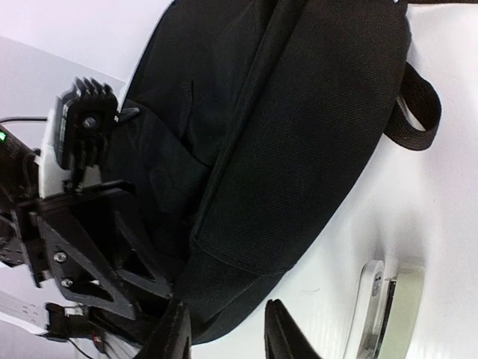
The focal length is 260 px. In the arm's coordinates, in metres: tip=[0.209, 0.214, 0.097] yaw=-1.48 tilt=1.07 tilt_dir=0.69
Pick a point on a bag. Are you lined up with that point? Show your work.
Bag: at (266, 99)
Where the gripper would land if lowered straight down: (342, 285)
Gap right in the image ≈ 0.006 m (measured in the arm's xy plane; from this camera angle, the point appears left of the landing spot)
Gap up in the image ≈ 0.104 m
Image right, in the arm's axes = (cos(yaw), sin(yaw)) = (cos(-1.48), sin(-1.48)) = (0.091, -0.996)
Image up, in the arm's axes = (-sin(yaw), cos(yaw)) = (0.996, 0.091)
Move = gap right * image right + gap up * image up = 0.006 * (0.091, -0.996) + 0.104 * (0.996, 0.091) = (0.104, 0.003) m
Goal = tip + move = (0.209, 0.214) + (0.104, 0.003) = (0.313, 0.217) m
Length of the move = sqrt(0.104^2 + 0.003^2) = 0.104 m
Lined up (within 0.02 m)? 0.104 >= 0.02, so no
